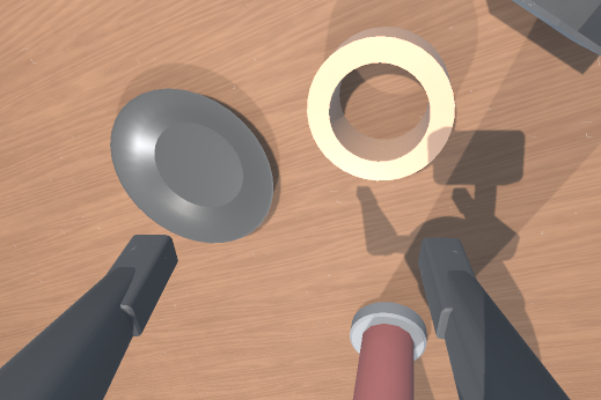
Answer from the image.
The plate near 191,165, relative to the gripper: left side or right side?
left
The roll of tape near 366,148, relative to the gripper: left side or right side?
right
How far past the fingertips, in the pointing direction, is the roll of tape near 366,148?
roughly 0.226m
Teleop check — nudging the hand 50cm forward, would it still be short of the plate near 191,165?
no
